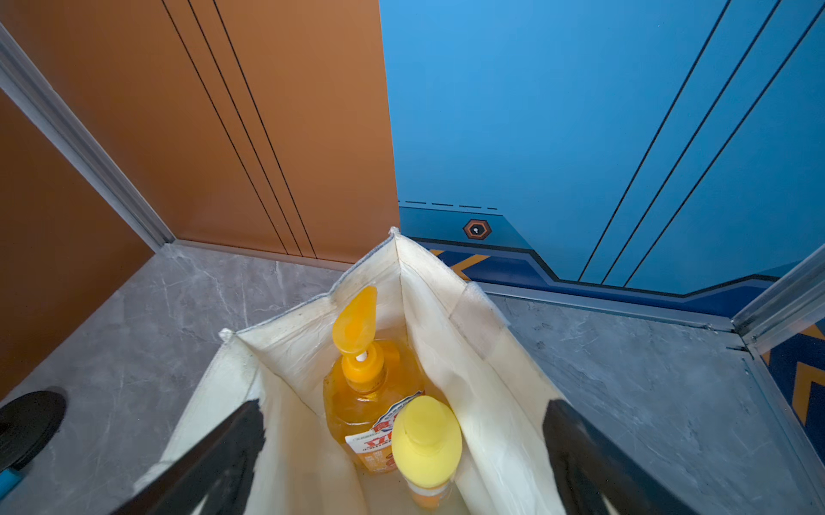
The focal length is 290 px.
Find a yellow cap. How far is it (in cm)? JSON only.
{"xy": [425, 430], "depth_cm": 18.3}
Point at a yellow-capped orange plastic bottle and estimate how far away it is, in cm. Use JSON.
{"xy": [374, 380], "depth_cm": 23.0}
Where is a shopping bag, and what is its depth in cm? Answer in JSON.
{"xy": [273, 360], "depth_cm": 23.1}
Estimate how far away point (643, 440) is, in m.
0.370
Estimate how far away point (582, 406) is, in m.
0.401
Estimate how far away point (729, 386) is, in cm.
40.4
